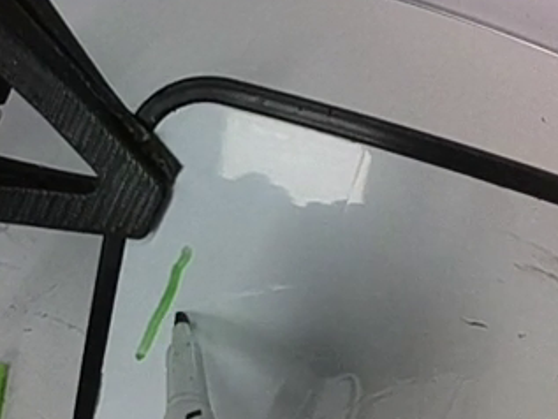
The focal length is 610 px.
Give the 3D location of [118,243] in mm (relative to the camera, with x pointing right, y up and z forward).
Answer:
(-38, -8, 139)

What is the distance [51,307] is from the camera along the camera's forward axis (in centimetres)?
31.2

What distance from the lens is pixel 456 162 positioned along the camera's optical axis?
0.392 ft

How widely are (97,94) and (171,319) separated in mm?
56

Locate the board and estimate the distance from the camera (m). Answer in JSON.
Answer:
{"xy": [345, 340], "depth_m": 0.135}

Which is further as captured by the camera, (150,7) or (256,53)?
(150,7)

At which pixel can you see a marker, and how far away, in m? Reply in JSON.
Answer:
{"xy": [189, 402], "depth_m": 0.108}

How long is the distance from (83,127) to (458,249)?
0.273 feet

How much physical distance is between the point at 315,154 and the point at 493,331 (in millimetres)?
55

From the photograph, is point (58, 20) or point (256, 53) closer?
point (58, 20)

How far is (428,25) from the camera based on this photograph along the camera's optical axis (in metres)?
0.507

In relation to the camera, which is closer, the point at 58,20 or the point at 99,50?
the point at 58,20

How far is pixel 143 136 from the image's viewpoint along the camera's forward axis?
130mm

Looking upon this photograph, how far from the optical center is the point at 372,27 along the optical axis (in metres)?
0.499

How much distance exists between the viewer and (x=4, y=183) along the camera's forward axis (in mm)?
128

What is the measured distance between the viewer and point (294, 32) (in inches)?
19.15

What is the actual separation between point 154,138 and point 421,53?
394 mm

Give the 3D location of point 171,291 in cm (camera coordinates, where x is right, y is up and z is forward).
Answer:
(-2.5, -1.9, 14.1)

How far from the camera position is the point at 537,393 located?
12.8 cm
